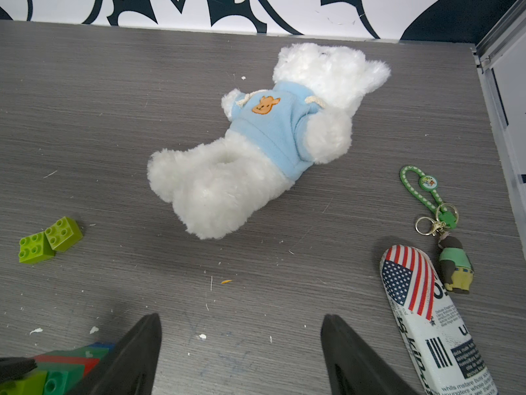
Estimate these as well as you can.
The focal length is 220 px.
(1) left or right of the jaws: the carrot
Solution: left
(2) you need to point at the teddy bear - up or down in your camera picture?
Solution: up
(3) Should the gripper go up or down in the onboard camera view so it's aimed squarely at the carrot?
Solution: down
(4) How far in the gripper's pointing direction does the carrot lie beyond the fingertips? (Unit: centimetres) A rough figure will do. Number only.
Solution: 5
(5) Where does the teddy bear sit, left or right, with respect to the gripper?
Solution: right
